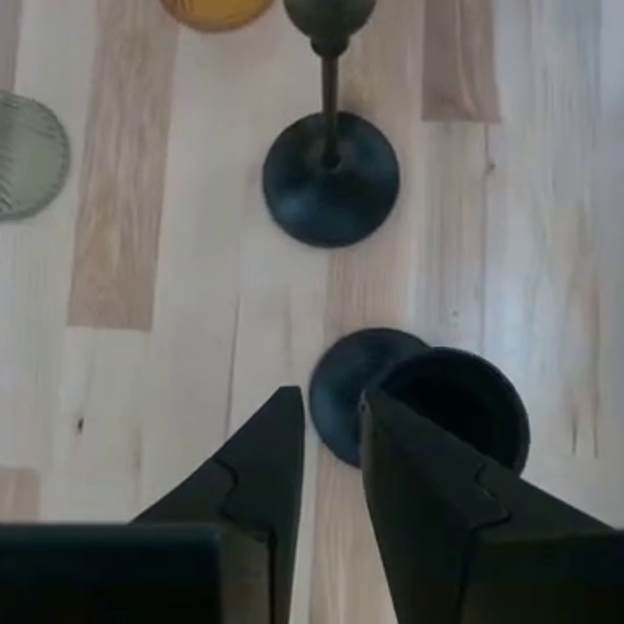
Prompt: Is the gap between the fingertips and the black holder seen at (366, 357) smaller than 30 centimeters?
Response: yes

